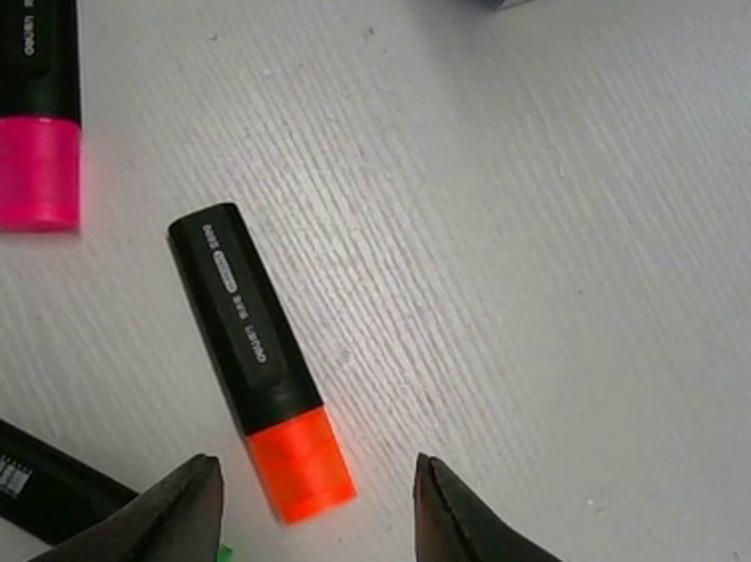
1. What is the true length of the orange highlighter at x=253, y=359, not its size in pixels? I need it in mm. Reply in plain English.
About 105 mm.
2. Does the orange highlighter at x=253, y=359 fit in 60 mm of space side to side? (yes/no)
yes
3. The orange highlighter at x=253, y=359 — depth? I need it in mm. Reply in plain English.
The camera is 249 mm from the orange highlighter at x=253, y=359.
